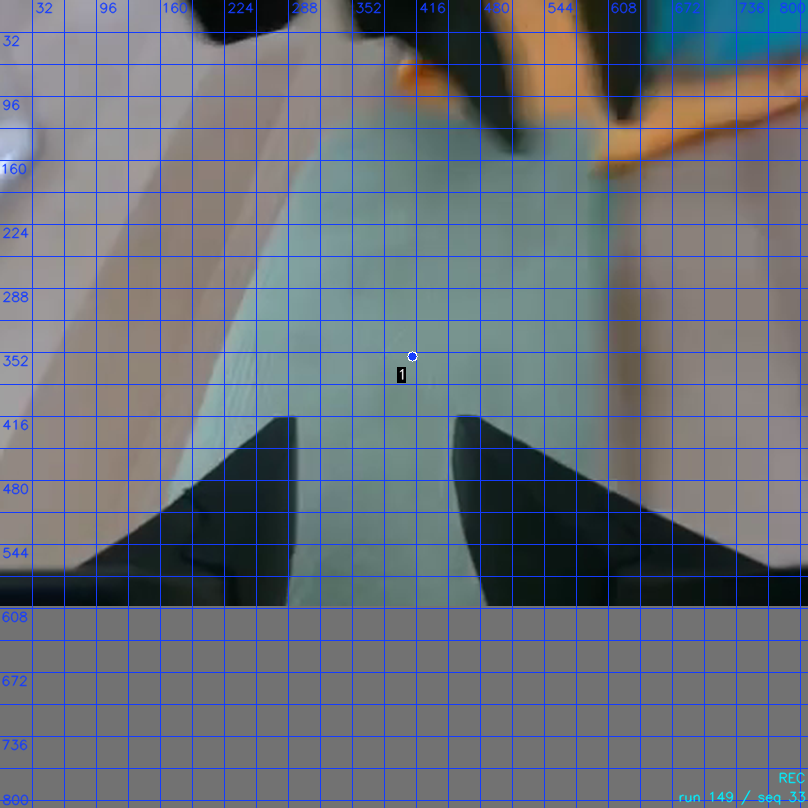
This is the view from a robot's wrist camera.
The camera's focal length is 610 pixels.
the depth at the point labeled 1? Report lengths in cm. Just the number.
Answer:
19.3
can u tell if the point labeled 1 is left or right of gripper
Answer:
right
